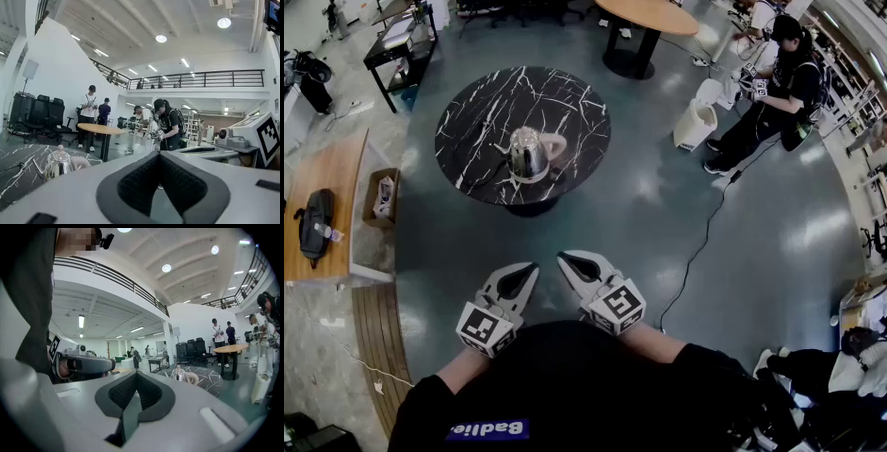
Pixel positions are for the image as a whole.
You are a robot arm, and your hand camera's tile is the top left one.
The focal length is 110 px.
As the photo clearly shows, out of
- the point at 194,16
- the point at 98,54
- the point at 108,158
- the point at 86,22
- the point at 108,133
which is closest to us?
the point at 108,133

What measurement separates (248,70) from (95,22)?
8.755 metres

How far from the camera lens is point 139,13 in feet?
14.332

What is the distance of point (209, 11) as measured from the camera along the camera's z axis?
2.961 metres

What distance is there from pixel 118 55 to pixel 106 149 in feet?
27.429

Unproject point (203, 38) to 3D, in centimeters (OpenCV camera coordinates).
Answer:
(332.7, -392.2, 441.3)

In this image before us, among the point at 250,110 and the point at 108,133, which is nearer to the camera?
the point at 108,133

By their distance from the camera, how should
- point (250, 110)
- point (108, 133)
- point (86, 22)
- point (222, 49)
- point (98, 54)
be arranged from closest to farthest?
point (108, 133), point (222, 49), point (250, 110), point (86, 22), point (98, 54)

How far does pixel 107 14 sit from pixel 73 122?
574.1 cm

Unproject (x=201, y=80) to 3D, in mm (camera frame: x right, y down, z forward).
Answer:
(2852, -1460, 4495)

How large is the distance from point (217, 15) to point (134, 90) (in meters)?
5.899

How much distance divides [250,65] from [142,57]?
6520 mm

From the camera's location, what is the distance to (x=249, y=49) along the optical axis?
2970 mm

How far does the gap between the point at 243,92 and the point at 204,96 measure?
1567 mm

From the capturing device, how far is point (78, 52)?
3.637 meters

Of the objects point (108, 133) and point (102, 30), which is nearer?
point (108, 133)

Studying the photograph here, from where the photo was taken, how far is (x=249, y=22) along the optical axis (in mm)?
2320

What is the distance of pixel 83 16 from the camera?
493.8 cm

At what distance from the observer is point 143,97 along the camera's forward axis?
6138mm

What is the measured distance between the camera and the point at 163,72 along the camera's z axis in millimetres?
8206

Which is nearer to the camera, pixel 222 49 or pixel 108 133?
pixel 108 133

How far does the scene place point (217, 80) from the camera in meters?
4.130

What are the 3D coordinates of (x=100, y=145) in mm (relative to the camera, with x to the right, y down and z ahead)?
(-1272, 1096, 3504)
